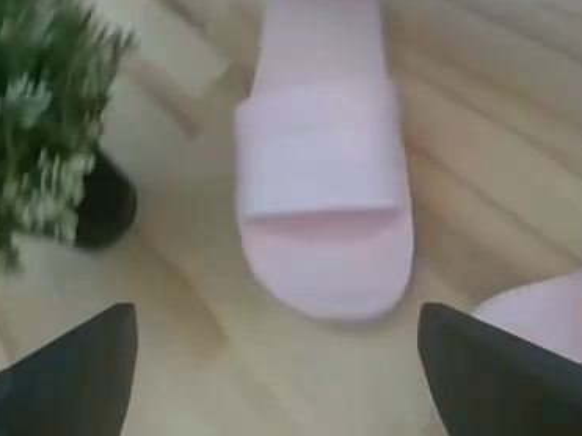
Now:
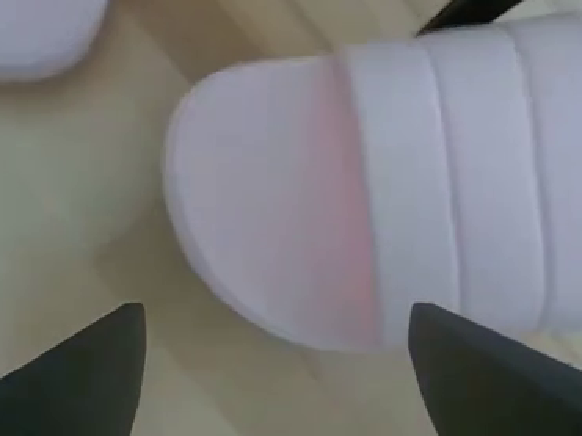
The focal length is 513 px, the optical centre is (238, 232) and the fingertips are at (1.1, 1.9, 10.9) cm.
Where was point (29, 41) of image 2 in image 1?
[368, 300]
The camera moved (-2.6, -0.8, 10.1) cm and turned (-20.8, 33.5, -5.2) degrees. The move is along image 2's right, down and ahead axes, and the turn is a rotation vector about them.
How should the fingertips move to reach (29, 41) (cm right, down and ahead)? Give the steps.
Same point in image 1: (368, 300)
Lens distortion: small
Corrected for the turn = (368, 300) rotated by (20.8, -33.5, 5.2) degrees = (57, 102)
Parallax in y = 102 - 41 = 61 px
Pixels from centre = 102 - 232 = -130 px
Depth = (focal length · move down - pixels from centre · move ahead) / parallax = (513 · (-0.8) - (-130) · 10.1) / 61 = (-410.4 - (-1313)) / 61 = 902.6 / 61 = 14.8 cm
Right of the camera = (x - centre x) · depth / focal length = (29 - 238) · 14.8 / 513 = -6.0 cm
Down from the camera = (y - centre y) · depth / focal length = (41 - 232) · 14.8 / 513 = -5.5 cm
Offset = (right, down, depth) - fingertips = (-6.0, -5.5, 14.8) - (1.1, 1.9, 10.9) = (-7.1, -7.4, 3.9) cm
Between the fingers? no
